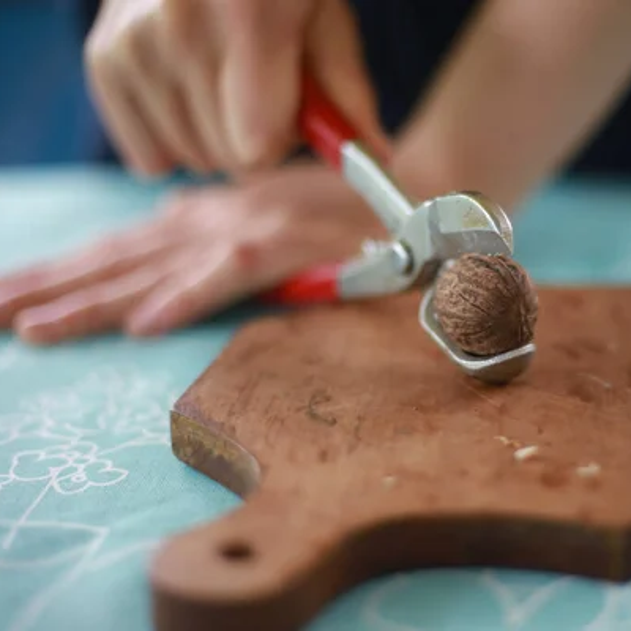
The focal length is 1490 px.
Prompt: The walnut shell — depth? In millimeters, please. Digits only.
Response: 449

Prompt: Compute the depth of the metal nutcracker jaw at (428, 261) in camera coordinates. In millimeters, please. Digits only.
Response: 486

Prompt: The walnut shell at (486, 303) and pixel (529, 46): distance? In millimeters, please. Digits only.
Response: 184

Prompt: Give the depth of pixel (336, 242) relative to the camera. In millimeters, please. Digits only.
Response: 579

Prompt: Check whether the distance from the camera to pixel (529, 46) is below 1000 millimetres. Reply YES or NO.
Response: YES

